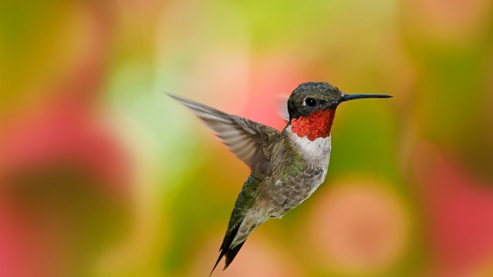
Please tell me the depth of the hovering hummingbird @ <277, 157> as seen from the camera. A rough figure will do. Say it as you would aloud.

twenty-five centimetres

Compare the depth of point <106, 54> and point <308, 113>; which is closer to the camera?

point <308, 113>

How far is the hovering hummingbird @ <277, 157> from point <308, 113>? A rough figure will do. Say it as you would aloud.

two centimetres

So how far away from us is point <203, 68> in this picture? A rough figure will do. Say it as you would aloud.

thirty-one centimetres

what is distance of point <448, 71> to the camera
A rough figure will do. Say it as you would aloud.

thirty-one centimetres

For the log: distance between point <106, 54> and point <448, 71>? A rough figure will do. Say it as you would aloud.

fourteen centimetres

